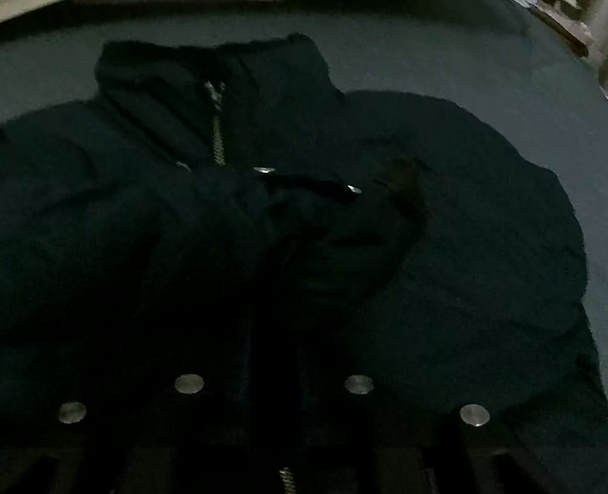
> How much further away from here is point (156, 3) than point (266, 101)?
A) 0.094 m
B) 0.050 m
A)
> What is the depth value of point (89, 266)?
A) 0.104 m
B) 0.151 m
C) 0.217 m
B)
> Can you tell if point (503, 87) is more than 0.26 m away from the camera?
A) No
B) Yes
B)
> what is distance of point (447, 273) to the camera
A) 0.132 m
B) 0.214 m
C) 0.562 m
D) 0.347 m
B)
> What's the distance between point (503, 87) and point (445, 298)?
A) 0.704 m
B) 0.331 m
B)
> What's the range from the camera to point (445, 298)?
A) 0.445 m
B) 0.202 m
B)
